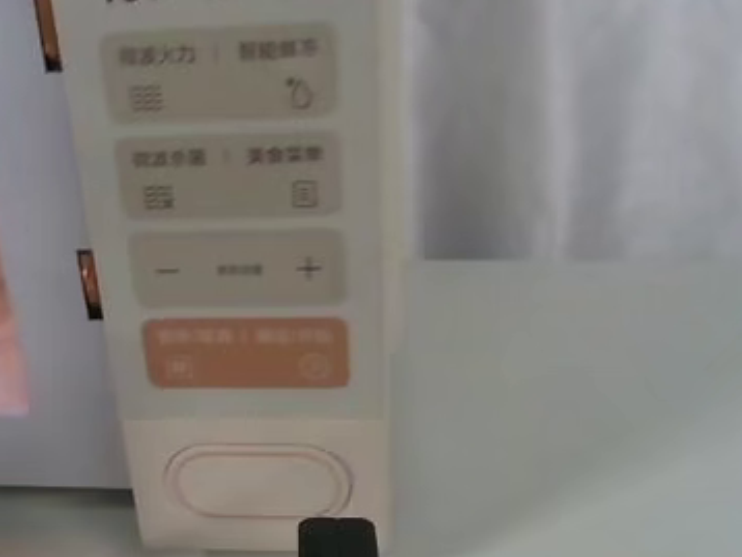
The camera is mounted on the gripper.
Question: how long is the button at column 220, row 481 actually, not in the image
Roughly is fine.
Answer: Approx. 6 cm

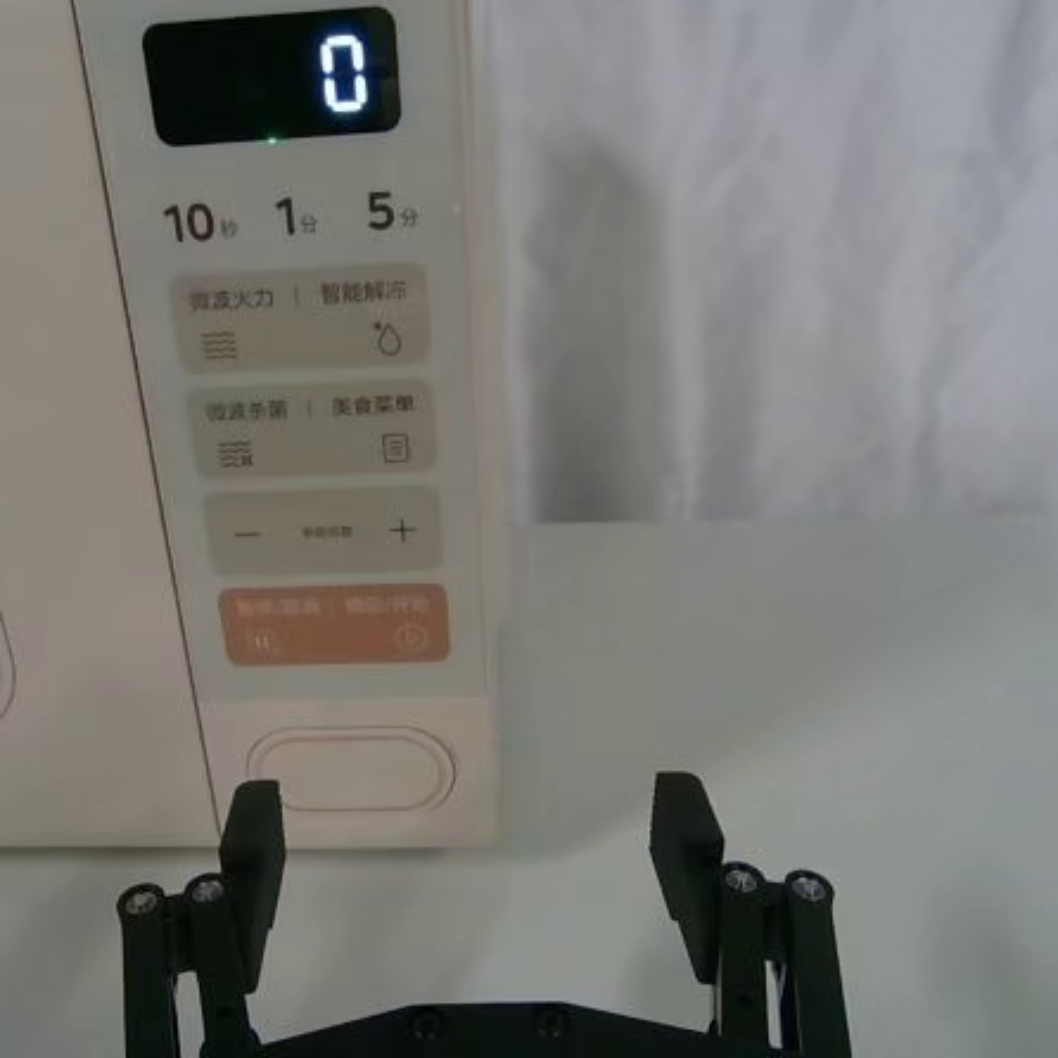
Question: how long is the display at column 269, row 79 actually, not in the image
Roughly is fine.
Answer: Approx. 5 cm

